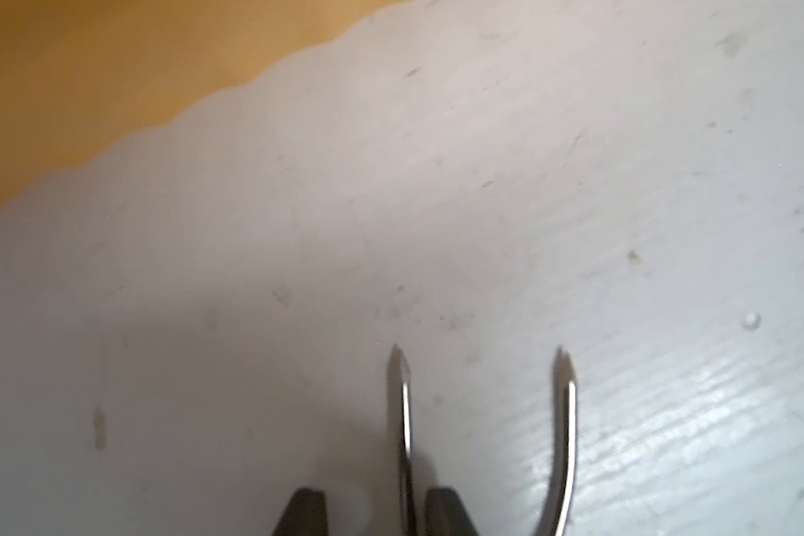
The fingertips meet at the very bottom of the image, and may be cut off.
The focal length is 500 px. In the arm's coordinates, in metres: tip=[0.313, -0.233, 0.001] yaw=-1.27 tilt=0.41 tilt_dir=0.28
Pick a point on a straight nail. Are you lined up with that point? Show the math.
Straight nail: pixel (403, 424)
Going straight down, the gripper lands at: (379, 511)
Error right in the picture ≈ 0.004 m
Error up in the picture ≈ 0.019 m
Picture right, in the arm's axes = (cos(yaw), sin(yaw)) = (cos(-1.27), sin(-1.27)) = (0.296, -0.955)
Picture up, in the arm's axes = (-sin(yaw), cos(yaw)) = (0.955, 0.296)
Move = error right * picture right + error up * picture up = 0.004 * (0.296, -0.955) + 0.019 * (0.955, 0.296) = (0.019, 0.002) m
Target = tip + move = (0.313, -0.233) + (0.019, 0.002) = (0.332, -0.231) m
Distance to move = sqrt(0.019^2 + 0.002^2) = 0.019 m
Lined up (within 0.02 m)? 0.019 < 0.02, so yes
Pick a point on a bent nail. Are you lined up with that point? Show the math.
Bent nail: pixel (563, 471)
Going straight down, the gripper lands at: (379, 511)
Error right in the picture ≈ 0.032 m
Error up in the picture ≈ 0.010 m
Picture right, in the arm's axes = (cos(yaw), sin(yaw)) = (cos(-1.27), sin(-1.27)) = (0.296, -0.955)
Picture up, in the arm's axes = (-sin(yaw), cos(yaw)) = (0.955, 0.296)
Move = error right * picture right + error up * picture up = 0.032 * (0.296, -0.955) + 0.010 * (0.955, 0.296) = (0.019, -0.028) m
Target = tip + move = (0.313, -0.233) + (0.019, -0.028) = (0.332, -0.261) m
Distance to move = sqrt(0.019^2 + (-0.028)^2) = 0.034 m
Lined up (within 0.02 m)? 0.034 >= 0.02, so no
